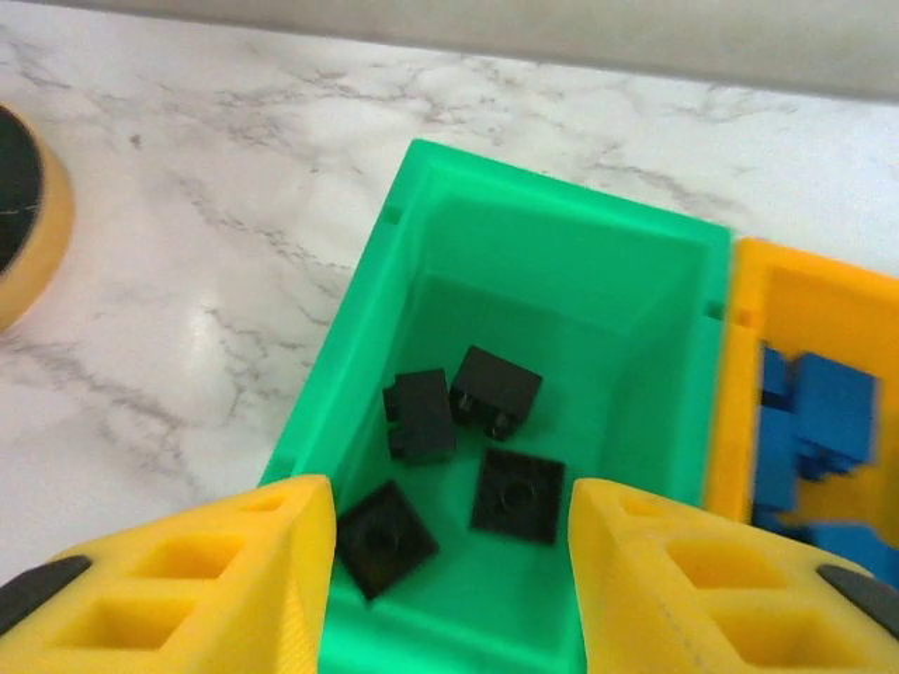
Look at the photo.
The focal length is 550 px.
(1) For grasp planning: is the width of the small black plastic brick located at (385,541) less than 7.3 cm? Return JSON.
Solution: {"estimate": true}
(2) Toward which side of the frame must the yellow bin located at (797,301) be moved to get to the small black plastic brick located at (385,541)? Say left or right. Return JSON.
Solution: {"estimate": "left"}
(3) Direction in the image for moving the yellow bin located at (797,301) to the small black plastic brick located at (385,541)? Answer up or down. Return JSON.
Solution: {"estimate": "down"}
